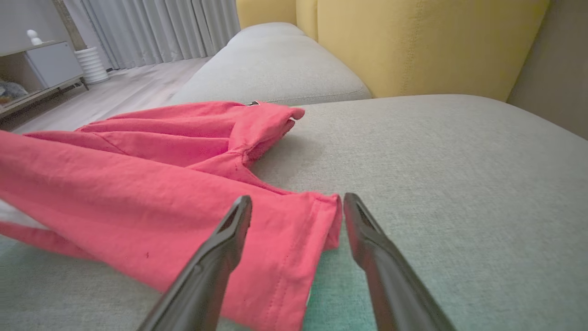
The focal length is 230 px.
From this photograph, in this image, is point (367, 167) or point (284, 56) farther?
point (284, 56)

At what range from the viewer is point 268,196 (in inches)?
6.36

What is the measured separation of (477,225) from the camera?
0.164 meters

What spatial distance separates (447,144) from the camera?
0.809 feet

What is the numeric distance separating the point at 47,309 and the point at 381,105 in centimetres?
42.1

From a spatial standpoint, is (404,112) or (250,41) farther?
(250,41)

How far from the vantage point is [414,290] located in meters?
0.061

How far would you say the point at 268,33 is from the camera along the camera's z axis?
1.478 m

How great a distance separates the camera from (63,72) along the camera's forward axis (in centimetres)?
206.5

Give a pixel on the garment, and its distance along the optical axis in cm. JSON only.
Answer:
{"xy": [151, 184], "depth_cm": 14.9}

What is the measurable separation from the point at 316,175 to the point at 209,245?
150 millimetres

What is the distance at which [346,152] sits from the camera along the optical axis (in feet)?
0.798

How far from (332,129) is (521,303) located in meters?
0.231

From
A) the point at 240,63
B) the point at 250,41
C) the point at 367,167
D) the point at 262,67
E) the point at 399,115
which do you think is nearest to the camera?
the point at 367,167

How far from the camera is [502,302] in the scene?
0.126 meters

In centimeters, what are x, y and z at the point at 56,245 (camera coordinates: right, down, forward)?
(-17.6, 4.5, 16.0)

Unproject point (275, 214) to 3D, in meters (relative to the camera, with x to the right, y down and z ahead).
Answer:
(-0.012, 0.020, 0.150)

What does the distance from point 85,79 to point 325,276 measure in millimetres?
3577
